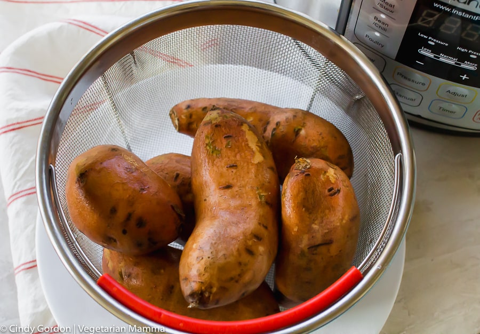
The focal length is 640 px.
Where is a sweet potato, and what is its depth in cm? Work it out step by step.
Location: (230, 212)
Opposite edges: (222, 304), (237, 116)
Size in pixels = √((237 − 222)² + (304 − 116)²) = 189 px
Real size ≈ 10.9 cm
Distance = focal length × real size ÷ size in pixels = 640 × 10.9 ÷ 189 = 36.9 cm
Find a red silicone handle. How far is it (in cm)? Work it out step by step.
Location: (233, 326)
Opposite edges: (110, 294), (361, 277)
Size in pixels = √((361 − 110)² + (294 − 277)²) = 252 px
Real size ≈ 13.2 cm
Distance = focal length × real size ÷ size in pixels = 640 × 13.2 ÷ 252 = 33.5 cm
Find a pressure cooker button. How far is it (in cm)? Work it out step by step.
Location: (447, 109)
Opposite edges: (429, 105), (465, 112)
Size in pixels = √((465 − 429)² + (112 − 105)²) = 37 px
Real size ≈ 2.5 cm
Distance = focal length × real size ÷ size in pixels = 640 × 2.5 ÷ 37 = 43.2 cm
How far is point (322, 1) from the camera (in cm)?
43.4
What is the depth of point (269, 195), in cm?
37.7
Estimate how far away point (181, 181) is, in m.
0.415
